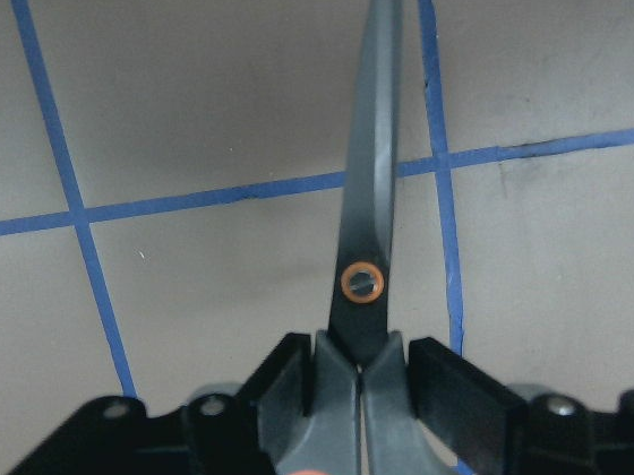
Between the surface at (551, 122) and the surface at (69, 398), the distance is 379 mm.
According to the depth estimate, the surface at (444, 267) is 356 mm from the camera.
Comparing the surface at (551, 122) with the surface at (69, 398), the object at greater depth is the surface at (69, 398).
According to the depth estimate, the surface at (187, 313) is 365 mm from the camera.
